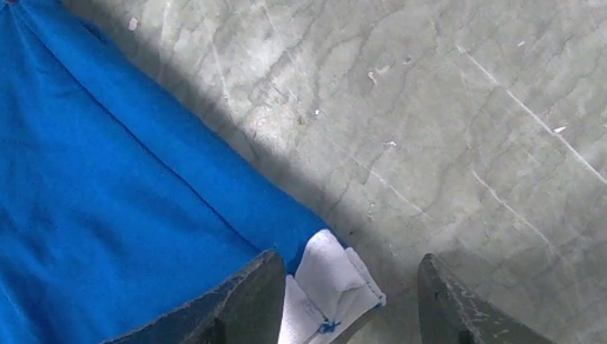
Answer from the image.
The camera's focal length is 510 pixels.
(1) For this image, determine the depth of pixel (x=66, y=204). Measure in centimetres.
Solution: around 18.7 cm
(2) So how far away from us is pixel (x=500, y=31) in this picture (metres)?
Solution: around 0.135 m
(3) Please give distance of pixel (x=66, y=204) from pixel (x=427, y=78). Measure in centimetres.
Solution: around 13.0 cm
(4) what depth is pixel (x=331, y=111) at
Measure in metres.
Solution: around 0.157 m
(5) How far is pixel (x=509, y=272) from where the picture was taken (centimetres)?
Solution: around 13.9 cm
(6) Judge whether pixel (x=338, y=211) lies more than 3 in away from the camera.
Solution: yes
